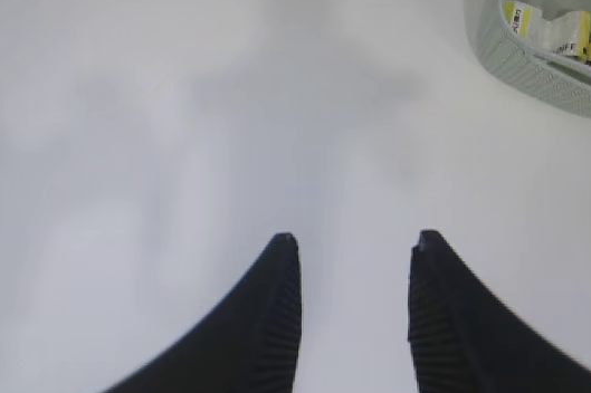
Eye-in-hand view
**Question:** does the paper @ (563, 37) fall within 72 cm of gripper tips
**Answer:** Yep.

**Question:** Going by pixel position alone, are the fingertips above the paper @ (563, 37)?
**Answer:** Nope.

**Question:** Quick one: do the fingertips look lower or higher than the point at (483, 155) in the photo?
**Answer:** Lower.

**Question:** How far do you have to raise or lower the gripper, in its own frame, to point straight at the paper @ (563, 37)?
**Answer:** Down by 3.8 cm.

